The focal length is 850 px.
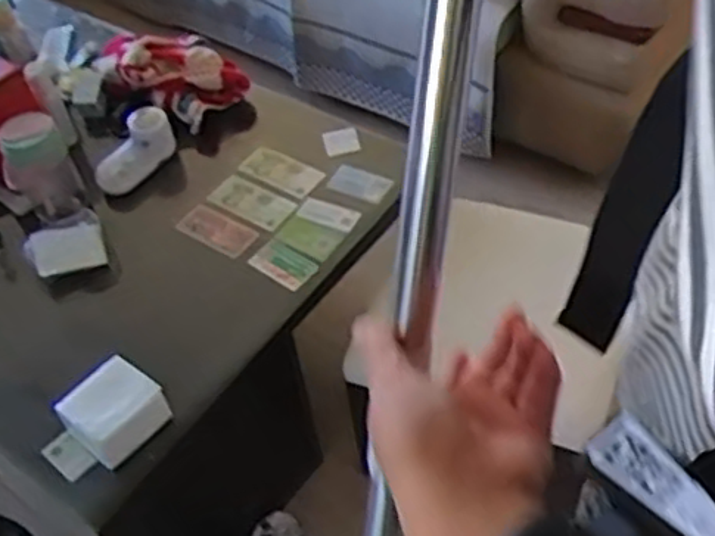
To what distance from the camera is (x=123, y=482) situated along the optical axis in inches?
38.50

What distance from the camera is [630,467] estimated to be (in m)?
0.320

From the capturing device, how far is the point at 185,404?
3.373 ft

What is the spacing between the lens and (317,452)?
4.612 ft

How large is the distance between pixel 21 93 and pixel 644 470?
3.792 feet

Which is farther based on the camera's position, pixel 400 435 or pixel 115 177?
pixel 115 177

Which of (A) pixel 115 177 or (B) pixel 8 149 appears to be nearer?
(B) pixel 8 149

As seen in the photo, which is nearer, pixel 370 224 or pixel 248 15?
pixel 370 224

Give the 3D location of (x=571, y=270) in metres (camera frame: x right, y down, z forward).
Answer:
(0.331, 0.003, 1.317)

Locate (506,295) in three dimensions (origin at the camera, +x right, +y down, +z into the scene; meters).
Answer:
(0.234, 0.043, 1.338)

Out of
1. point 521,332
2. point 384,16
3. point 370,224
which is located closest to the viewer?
point 521,332

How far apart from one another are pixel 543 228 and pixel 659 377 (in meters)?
0.968

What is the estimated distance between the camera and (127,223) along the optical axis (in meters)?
1.327

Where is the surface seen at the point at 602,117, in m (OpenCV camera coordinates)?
(0.470, -0.290, 1.631)

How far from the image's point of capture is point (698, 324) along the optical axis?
9.58 inches

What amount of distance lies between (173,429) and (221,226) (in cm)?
34.8

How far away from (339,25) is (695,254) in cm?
167.9

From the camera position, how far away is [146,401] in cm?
99.5

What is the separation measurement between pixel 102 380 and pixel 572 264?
2.367 ft

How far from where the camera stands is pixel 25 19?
1.603m

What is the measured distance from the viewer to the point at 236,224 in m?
1.249

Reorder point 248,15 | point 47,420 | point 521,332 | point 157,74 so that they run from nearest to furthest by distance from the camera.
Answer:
point 521,332, point 47,420, point 157,74, point 248,15

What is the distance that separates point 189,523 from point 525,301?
2.009 feet
